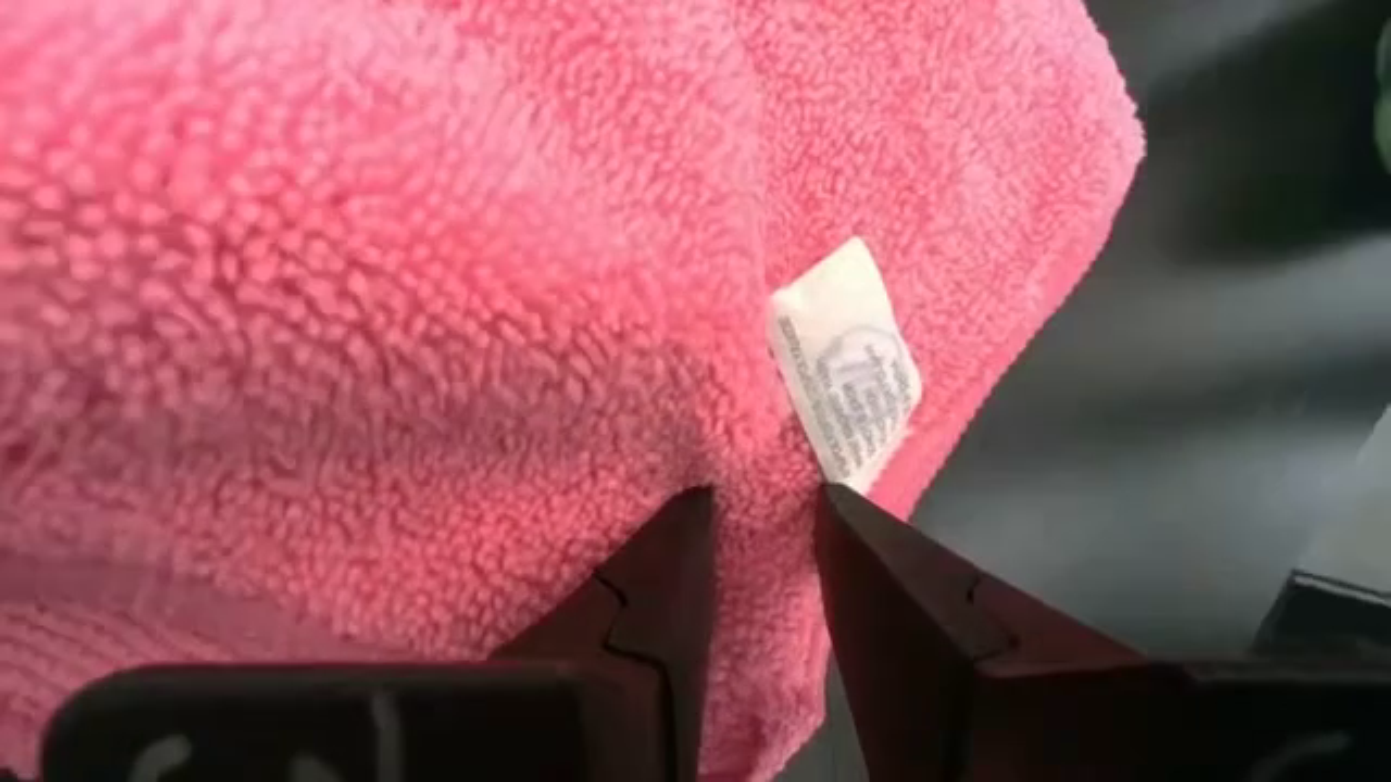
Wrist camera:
Based on this photo, what's the distance between the small white care label at pixel x=846, y=361 and the dark worktop at pixel x=1218, y=392?
Looks like 0.148m.

Estimate the camera's range to the pink towel.
Somewhere near 0.077m.

How long is the small white care label in actual size?
Best guess, 0.035m.

which of the dark worktop and the small white care label does the camera see from farther away
The dark worktop lies farther out.

